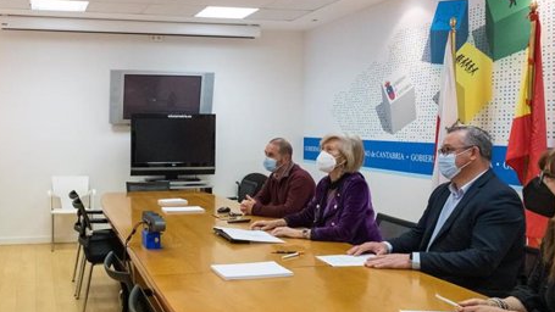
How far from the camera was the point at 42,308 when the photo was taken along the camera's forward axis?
460 centimetres

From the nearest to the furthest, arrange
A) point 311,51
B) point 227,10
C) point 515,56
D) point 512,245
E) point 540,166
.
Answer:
point 540,166, point 512,245, point 515,56, point 227,10, point 311,51

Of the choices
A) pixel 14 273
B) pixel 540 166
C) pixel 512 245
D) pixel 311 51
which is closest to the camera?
pixel 540 166

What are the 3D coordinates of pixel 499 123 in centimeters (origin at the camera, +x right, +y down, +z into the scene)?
(173, -25, 484)

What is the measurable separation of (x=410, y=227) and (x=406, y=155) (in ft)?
9.18

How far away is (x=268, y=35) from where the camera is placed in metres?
8.31

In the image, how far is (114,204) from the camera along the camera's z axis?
4870 mm

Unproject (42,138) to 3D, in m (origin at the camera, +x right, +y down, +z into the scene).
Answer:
(-2.90, -0.22, 7.44)

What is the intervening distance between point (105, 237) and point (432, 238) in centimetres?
274

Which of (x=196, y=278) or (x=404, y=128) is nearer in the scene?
(x=196, y=278)

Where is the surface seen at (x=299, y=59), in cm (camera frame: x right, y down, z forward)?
(30, -133, 849)

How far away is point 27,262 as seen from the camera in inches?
248

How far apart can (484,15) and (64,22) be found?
473cm

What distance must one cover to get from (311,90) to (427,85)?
2664mm

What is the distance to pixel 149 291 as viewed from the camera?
265 centimetres

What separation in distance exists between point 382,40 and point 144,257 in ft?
14.5

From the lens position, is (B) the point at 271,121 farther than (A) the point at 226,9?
Yes

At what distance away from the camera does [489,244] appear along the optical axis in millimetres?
2612

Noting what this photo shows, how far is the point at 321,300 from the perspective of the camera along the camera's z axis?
2.11m

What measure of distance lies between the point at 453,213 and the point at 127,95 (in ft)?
18.3

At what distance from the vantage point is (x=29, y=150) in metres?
7.40

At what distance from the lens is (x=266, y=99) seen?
8.34m

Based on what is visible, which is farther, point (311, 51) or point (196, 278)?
point (311, 51)
